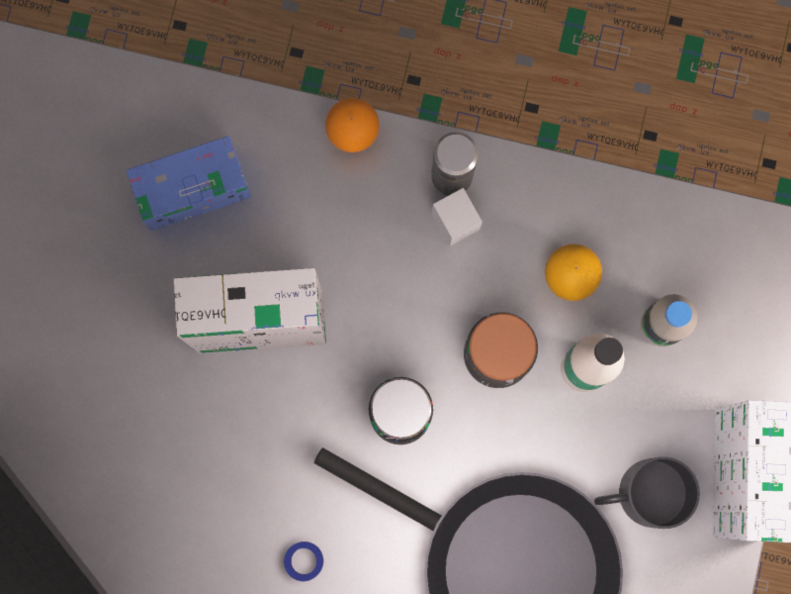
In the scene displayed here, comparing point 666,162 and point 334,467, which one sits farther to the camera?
point 666,162

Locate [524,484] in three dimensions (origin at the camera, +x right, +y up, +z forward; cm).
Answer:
(15.9, -23.0, 191.6)

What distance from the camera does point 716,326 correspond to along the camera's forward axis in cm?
196.8

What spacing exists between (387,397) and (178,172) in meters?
0.383

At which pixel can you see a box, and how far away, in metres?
(188, 183), 1.918 metres

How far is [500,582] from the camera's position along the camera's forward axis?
1922 millimetres

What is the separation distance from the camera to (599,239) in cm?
198.3

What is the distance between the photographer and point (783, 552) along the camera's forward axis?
2.727m

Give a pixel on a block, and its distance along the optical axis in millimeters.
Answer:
[456,217], 1924 millimeters

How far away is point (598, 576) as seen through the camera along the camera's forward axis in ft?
6.295

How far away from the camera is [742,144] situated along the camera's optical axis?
111.13 inches

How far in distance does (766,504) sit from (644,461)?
0.577 ft

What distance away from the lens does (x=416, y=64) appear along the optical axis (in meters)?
2.841

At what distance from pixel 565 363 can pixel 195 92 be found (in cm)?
58.8

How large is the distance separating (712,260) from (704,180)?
0.864 metres

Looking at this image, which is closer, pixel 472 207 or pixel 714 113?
pixel 472 207

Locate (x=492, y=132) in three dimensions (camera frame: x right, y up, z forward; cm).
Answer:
(17.7, 29.8, 282.5)

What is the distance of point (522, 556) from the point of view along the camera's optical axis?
6.320 feet
